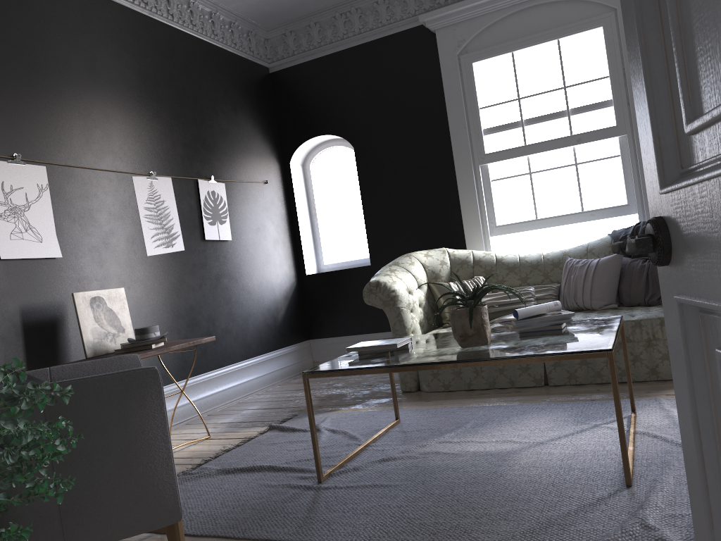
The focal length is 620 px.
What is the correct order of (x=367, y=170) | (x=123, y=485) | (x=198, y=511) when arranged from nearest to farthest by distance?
1. (x=123, y=485)
2. (x=198, y=511)
3. (x=367, y=170)

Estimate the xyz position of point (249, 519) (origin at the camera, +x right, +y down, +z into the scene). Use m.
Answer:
(-0.49, 1.04, 2.75)

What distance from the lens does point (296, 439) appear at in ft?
13.3

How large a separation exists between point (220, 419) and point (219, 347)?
915 millimetres

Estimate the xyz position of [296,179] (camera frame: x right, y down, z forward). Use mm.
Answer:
(-755, -1206, 7312)

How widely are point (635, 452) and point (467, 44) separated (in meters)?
4.57

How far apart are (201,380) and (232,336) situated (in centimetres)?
63

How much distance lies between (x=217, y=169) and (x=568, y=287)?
3.47m

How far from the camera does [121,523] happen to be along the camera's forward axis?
80.7 inches

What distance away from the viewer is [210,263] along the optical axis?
5854 mm

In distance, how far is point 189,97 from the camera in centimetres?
587

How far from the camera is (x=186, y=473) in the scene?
3.58 meters

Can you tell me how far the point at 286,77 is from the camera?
717 centimetres

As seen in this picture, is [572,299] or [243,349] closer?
[572,299]

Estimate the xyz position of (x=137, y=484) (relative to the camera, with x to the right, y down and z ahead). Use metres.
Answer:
(-0.74, 0.66, 2.06)

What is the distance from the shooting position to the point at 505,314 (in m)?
5.12

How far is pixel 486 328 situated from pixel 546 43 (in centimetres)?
392

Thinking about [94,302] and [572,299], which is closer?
[94,302]

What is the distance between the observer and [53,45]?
4549 mm

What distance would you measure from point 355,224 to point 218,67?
226 centimetres

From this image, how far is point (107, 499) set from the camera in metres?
2.03

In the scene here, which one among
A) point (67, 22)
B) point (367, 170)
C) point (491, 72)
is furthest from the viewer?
point (367, 170)
